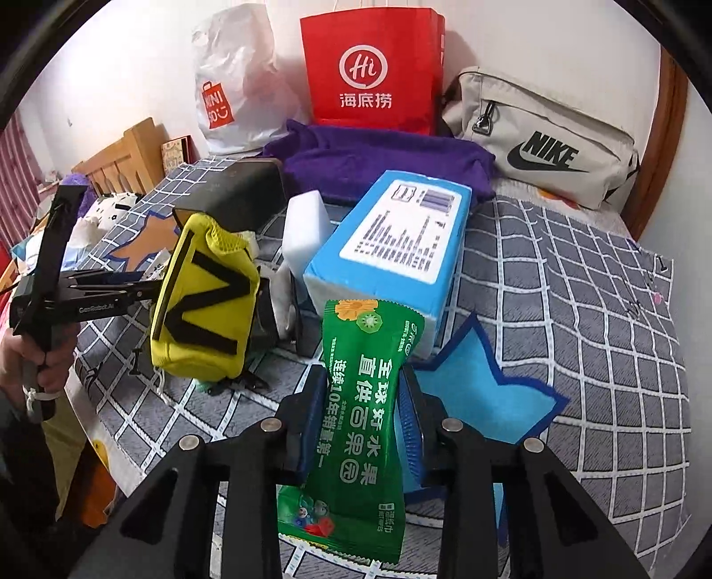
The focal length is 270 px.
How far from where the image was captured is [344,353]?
11.5cm

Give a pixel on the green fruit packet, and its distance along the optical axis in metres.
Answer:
(365, 414), 0.102 metres

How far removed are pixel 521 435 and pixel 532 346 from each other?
0.231 ft

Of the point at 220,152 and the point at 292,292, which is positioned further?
the point at 220,152

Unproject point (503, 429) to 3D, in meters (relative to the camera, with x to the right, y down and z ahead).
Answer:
(0.090, 0.081, 0.145)

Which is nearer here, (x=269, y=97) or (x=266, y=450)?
(x=266, y=450)

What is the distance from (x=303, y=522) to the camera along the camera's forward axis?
0.072 metres

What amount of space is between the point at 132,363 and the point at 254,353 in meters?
0.135

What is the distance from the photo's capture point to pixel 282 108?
40.6 cm

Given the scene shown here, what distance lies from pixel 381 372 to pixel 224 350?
0.363ft

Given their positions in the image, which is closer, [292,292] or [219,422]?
[219,422]

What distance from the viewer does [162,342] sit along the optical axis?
12.9 centimetres

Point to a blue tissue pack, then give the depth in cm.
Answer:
[392,250], 17.5 cm

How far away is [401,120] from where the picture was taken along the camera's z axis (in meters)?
0.387

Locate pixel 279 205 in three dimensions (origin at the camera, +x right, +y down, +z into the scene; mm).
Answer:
(-102, -120, 311)

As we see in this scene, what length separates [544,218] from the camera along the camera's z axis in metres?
0.299

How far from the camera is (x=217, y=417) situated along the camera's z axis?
0.537ft

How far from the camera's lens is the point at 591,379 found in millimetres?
160

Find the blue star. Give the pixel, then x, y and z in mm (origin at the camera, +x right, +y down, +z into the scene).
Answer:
(485, 401), at (82, 65, 160)

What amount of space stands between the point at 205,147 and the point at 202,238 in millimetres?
816
